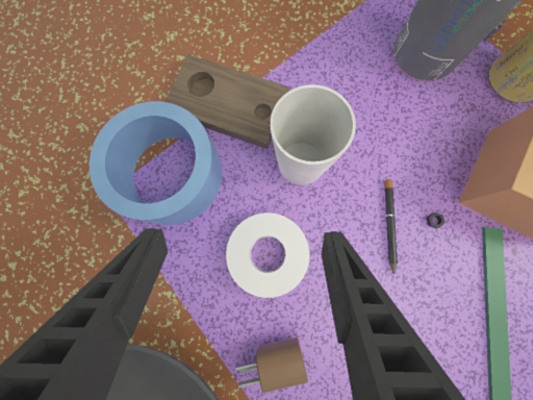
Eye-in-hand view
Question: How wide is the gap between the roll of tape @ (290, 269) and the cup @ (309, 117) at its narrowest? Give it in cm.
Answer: 3.4 cm

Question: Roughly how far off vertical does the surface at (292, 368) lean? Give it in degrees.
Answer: 89 degrees

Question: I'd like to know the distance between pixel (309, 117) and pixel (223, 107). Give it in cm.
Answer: 9.1 cm

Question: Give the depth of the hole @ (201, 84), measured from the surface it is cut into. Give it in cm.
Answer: 1.2 cm

